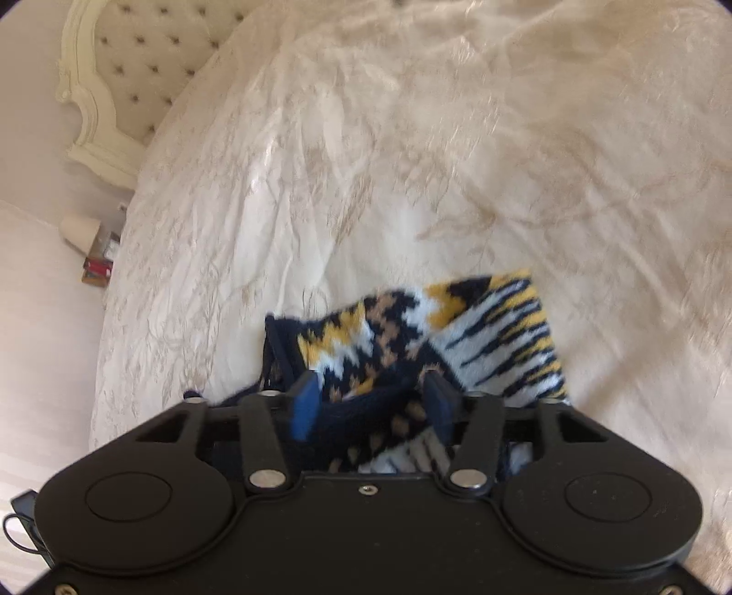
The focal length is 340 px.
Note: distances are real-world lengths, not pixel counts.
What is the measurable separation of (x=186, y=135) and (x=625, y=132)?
110.0 centimetres

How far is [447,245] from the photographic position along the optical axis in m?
0.188

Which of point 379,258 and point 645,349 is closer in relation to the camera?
point 645,349

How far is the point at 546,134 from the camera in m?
0.152

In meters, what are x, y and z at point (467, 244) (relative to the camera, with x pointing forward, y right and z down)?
(0.179, 0.052, -0.031)

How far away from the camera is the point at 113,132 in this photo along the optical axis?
1073 millimetres

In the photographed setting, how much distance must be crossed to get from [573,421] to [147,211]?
3.689 feet

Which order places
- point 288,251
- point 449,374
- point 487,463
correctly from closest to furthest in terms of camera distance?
point 487,463 < point 449,374 < point 288,251

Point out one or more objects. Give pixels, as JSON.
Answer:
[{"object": "lamp", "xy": [81, 230]}, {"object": "tufted cream headboard", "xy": [119, 68]}]

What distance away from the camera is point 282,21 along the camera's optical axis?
2.290ft

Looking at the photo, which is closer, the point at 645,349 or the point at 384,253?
the point at 645,349

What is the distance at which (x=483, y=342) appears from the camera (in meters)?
0.156

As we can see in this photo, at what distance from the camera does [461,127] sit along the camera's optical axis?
0.203 m

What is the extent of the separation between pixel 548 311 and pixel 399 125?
0.191m

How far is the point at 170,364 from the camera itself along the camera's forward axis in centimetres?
37.8

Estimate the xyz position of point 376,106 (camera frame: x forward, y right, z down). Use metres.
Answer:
(0.285, 0.004, -0.184)

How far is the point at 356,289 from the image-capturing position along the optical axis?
222 millimetres

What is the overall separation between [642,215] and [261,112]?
0.588 m
